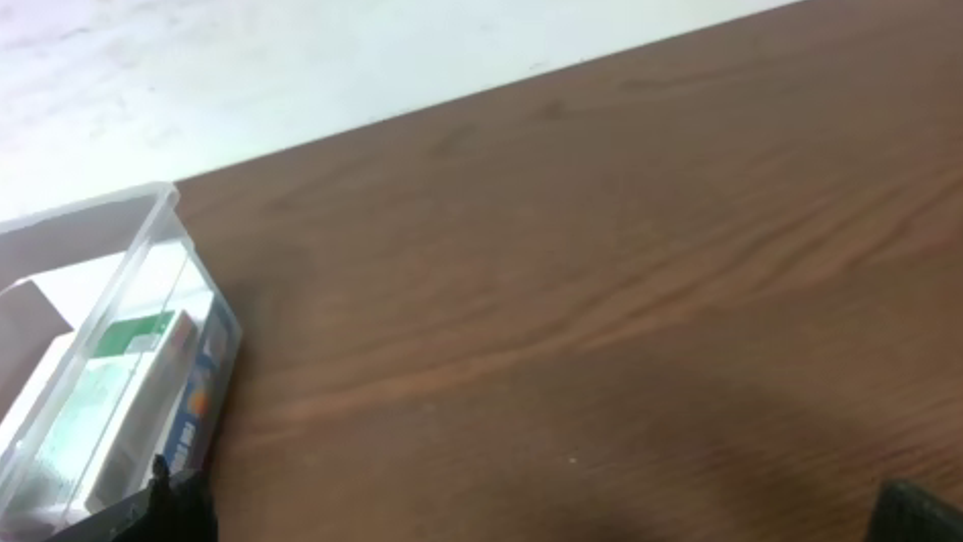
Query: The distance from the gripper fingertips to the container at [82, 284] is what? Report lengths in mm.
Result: Around 386 mm, I'd say.
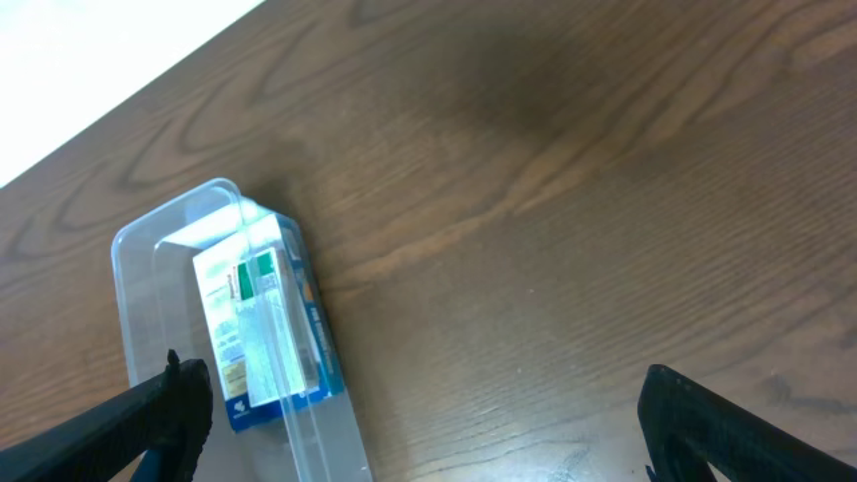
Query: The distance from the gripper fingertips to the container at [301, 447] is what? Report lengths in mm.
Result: Around 255 mm, I'd say.
